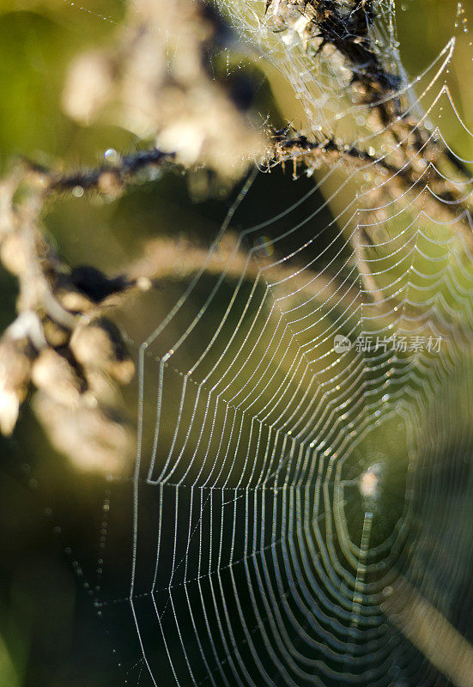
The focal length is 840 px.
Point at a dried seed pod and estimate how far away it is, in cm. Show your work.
Pixel: (87, 434)
Edges: (33, 404), (130, 460)
Size in the image = √((130 − 33)² + (460 − 404)²) = 112 px
Actual size ≈ 1.7 cm
Distance from the camera = focal length × actual size / size in the image = 840 × 1.7 / 112 = 12.8 cm
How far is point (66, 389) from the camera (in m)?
0.11
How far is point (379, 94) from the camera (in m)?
0.17
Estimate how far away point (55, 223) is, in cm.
16.0
